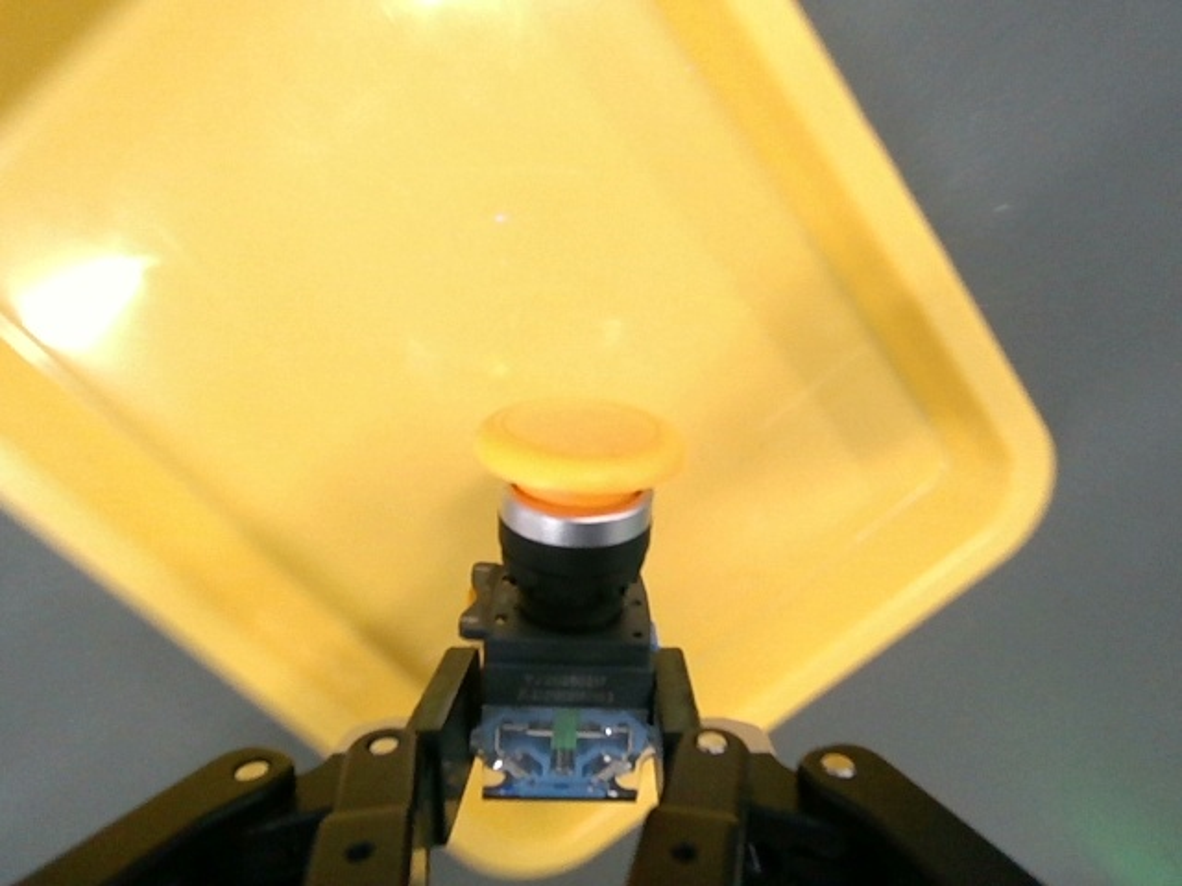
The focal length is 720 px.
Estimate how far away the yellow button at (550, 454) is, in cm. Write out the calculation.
Real size: about 3.9 cm
Opposite edges: (479, 454), (682, 454)
Apparent size = 682 - 479 = 203 px
Distance from the camera = focal length * real size / apparent size = 720 * 3.9 / 203 = 13.8 cm
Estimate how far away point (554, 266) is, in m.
0.236
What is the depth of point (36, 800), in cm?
28.2
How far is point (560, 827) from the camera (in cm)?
28.0
